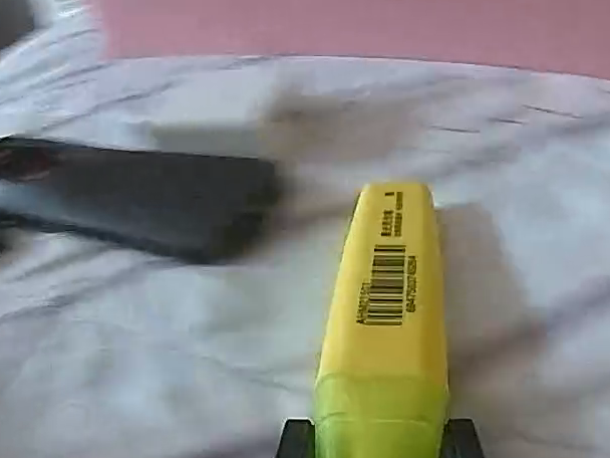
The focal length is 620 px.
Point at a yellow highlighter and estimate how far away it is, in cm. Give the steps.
Position in the image: (383, 361)
Edge pixels: (320, 360), (447, 365)
Span in the image = √((447 - 320)² + (365 - 360)²) = 127 px
True span ≈ 2.3 cm
Distance = focal length · true span / span in the image = 620 · 2.3 / 127 = 11.2 cm
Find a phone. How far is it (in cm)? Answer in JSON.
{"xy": [161, 202], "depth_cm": 17.4}
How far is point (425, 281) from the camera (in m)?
0.129
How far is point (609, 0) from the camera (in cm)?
19.8
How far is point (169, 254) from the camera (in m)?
0.167
